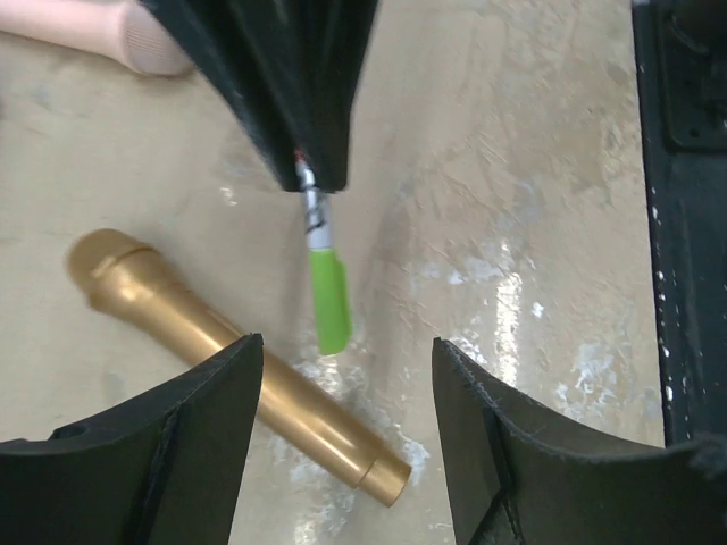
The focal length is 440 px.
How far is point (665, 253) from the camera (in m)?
0.277
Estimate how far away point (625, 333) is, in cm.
26.7
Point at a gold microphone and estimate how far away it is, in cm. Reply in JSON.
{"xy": [127, 281], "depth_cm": 24.8}
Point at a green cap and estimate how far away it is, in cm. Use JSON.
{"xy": [326, 269], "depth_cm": 16.8}
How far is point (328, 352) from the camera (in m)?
0.176
